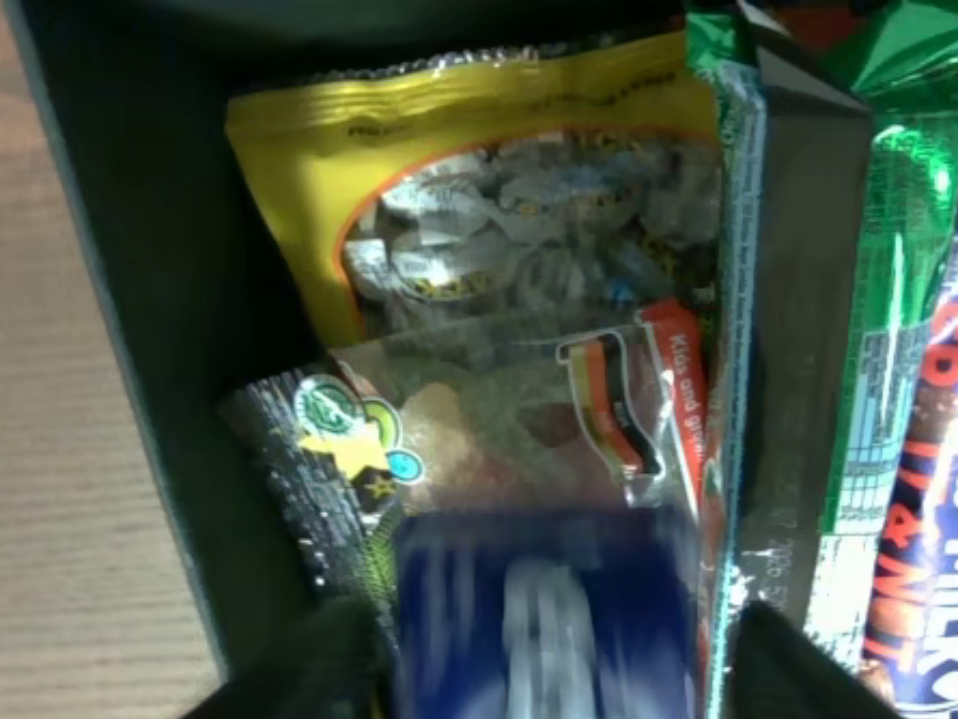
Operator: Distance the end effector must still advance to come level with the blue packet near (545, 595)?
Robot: Roughly 6 millimetres
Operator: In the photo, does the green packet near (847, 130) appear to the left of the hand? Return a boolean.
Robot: False
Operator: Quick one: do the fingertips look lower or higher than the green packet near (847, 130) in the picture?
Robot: Lower
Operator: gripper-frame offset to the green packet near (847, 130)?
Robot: 35 millimetres right; 64 millimetres up; 14 millimetres forward
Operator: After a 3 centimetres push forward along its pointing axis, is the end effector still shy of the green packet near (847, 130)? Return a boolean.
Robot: False
